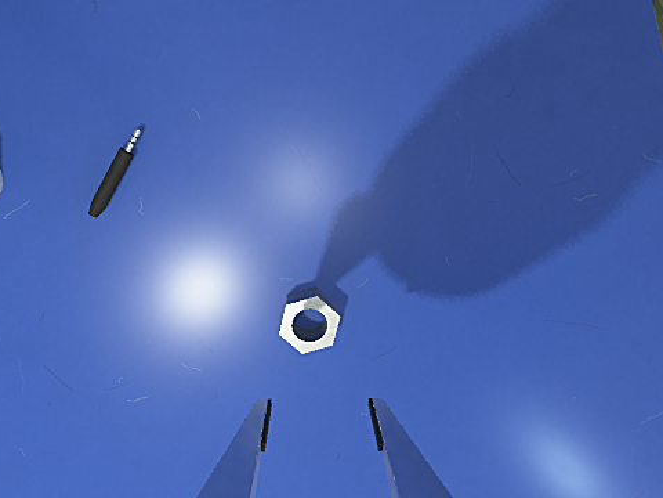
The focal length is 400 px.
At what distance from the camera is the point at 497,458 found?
0.287m

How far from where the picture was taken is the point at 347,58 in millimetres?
215

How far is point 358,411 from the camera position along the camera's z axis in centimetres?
26.9

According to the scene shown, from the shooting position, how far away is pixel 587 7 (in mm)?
220

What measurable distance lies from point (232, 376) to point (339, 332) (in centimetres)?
7.4

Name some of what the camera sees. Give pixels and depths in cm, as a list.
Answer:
- nut [315,334]: 24.3 cm
- plug [113,176]: 21.2 cm

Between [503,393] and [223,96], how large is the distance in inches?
10.06

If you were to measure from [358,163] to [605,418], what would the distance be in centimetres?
24.4

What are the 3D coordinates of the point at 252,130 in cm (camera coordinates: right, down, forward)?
(-4.4, -6.5, 22.0)

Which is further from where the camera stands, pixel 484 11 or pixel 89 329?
pixel 89 329

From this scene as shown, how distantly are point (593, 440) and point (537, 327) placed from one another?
0.328 ft

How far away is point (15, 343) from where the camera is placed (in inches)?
9.34

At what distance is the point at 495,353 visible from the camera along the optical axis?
26.6 centimetres

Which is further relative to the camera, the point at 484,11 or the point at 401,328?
the point at 401,328

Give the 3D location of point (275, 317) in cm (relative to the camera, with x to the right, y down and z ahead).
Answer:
(-3.5, 4.2, 24.7)

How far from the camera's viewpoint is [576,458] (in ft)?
0.958

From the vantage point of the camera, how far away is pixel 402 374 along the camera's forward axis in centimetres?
26.4
